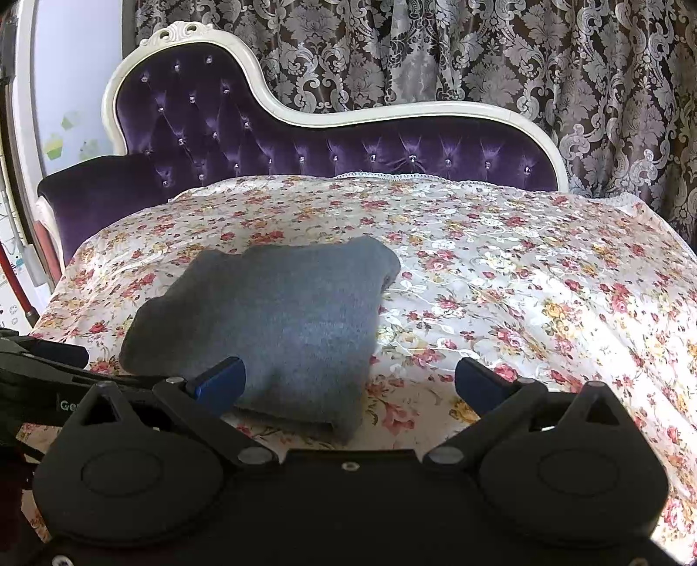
farther object (the spot at pixel (143, 101) | the spot at pixel (105, 452))	spot at pixel (143, 101)
the spot at pixel (204, 46) depth (from camera) (millimetres)	660
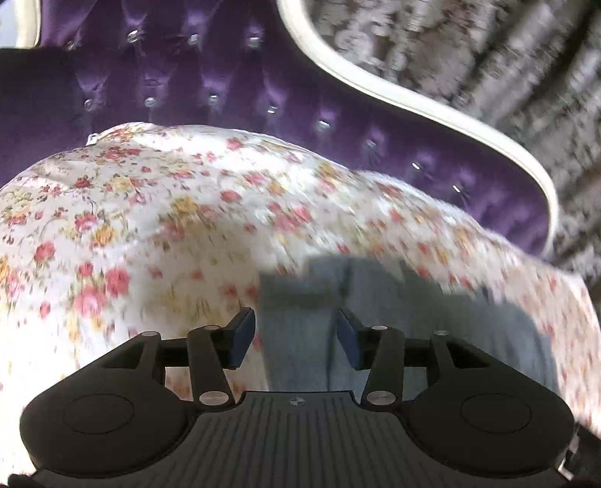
farther object (the spot at pixel (449, 45) | the spot at pixel (152, 45))	spot at pixel (449, 45)
the spot at pixel (323, 189) depth (from camera) (millimetres)	362
